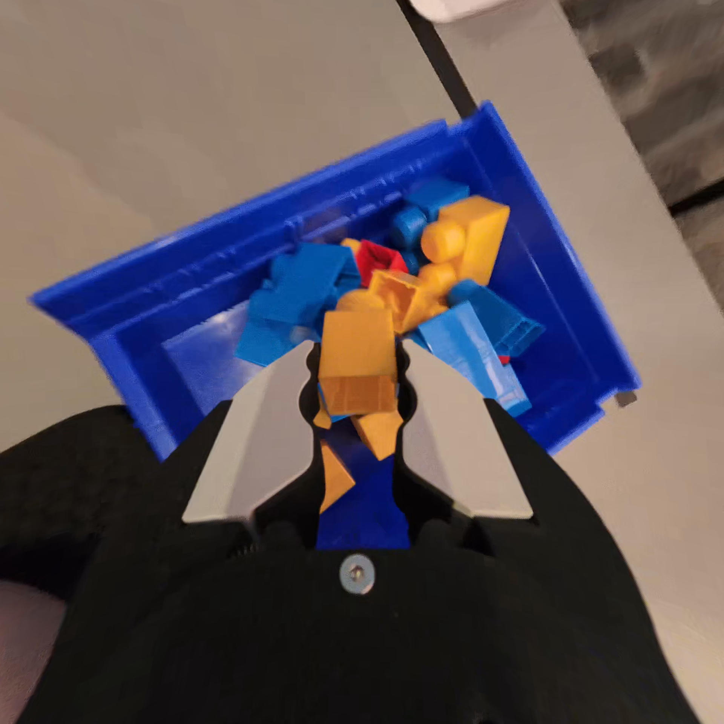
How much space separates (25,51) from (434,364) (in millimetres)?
402

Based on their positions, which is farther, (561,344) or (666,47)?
(666,47)

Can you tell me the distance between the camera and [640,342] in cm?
32.7

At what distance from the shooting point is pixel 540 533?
0.060 metres

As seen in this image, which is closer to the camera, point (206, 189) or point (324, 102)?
point (206, 189)

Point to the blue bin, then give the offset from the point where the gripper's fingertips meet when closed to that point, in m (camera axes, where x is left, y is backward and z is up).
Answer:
[164, 298], offset (0.124, -0.047, 0.034)

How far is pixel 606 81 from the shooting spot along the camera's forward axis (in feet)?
4.126

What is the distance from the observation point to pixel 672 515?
321 millimetres

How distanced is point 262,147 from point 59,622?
383 millimetres

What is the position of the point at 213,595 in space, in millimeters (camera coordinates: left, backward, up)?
(23, -48, -37)

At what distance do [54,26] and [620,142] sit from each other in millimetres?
544

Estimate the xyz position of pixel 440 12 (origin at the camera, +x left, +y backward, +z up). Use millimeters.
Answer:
(-78, -303, 349)

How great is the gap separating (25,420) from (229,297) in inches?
6.88

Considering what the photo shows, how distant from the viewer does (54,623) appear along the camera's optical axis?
0.197 meters

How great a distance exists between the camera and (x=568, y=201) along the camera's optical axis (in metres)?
0.322

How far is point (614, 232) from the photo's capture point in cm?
32.9

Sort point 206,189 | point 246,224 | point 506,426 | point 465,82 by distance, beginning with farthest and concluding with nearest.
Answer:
point 465,82 → point 206,189 → point 246,224 → point 506,426

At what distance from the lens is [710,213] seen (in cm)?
130.8
